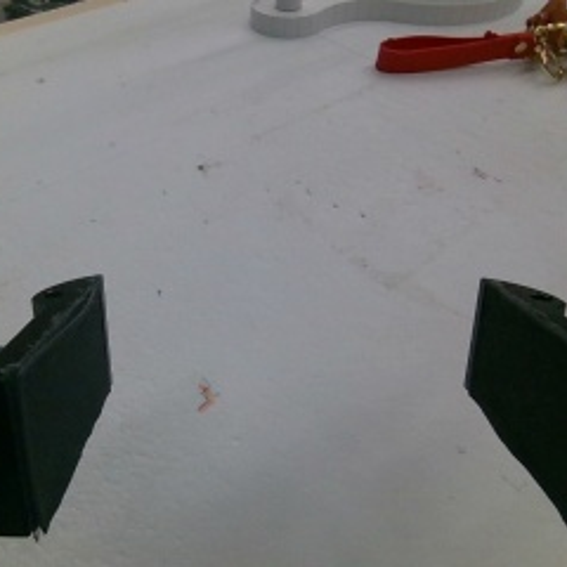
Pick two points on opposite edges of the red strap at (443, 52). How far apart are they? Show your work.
True size ≈ 10.7 cm
Edge pixels: (378, 56), (529, 47)
Size in pixels = √((529 - 378)² + (56 - 47)²) = 151 px
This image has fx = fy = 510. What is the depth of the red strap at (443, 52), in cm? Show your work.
Distance from the camera = focal length × true size / size in pixels = 510 × 10.7 / 151 = 36.1 cm
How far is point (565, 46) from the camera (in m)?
0.350
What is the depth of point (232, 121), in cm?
32.3
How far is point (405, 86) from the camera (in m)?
0.357
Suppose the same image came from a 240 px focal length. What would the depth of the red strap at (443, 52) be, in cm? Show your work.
Distance from the camera = focal length × true size / size in pixels = 240 × 10.7 / 151 = 17.0 cm
